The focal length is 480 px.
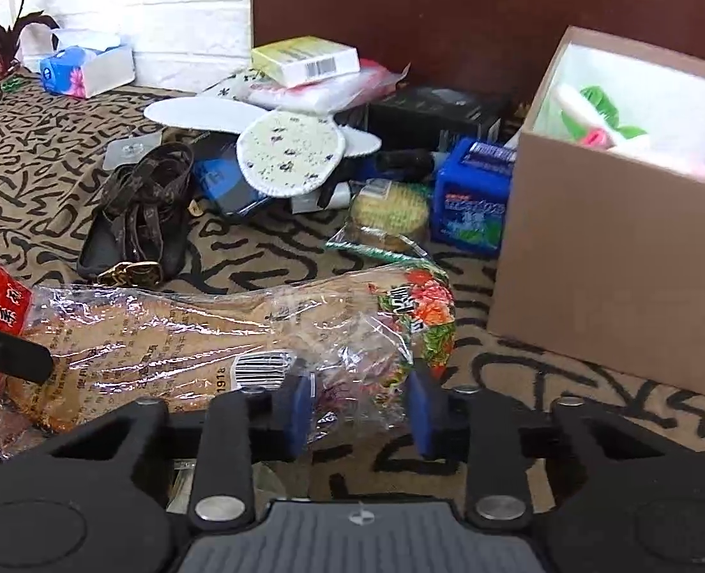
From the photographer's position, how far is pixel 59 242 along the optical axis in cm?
29.8

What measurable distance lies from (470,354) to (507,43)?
0.977 ft

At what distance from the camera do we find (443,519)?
5.7 centimetres

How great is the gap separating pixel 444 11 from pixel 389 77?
0.297 feet

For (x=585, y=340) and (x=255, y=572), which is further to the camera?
(x=585, y=340)

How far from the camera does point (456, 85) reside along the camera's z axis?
16.41 inches

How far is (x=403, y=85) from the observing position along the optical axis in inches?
16.19

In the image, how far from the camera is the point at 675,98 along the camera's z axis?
306 millimetres

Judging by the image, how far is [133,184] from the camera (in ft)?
0.94

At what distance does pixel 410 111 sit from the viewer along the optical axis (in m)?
0.36

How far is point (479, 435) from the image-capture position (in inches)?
3.13

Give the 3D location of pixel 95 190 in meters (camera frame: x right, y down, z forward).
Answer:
(-0.215, -0.077, 0.352)

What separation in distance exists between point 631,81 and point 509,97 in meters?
0.12

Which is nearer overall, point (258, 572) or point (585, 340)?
point (258, 572)

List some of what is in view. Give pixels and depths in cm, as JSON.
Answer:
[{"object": "cardboard box", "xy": [668, 282], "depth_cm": 17.4}]

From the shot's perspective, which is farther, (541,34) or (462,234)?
(541,34)

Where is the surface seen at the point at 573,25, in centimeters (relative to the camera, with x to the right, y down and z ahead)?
(19.0, -22.1, 33.3)

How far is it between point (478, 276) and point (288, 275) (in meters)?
0.11
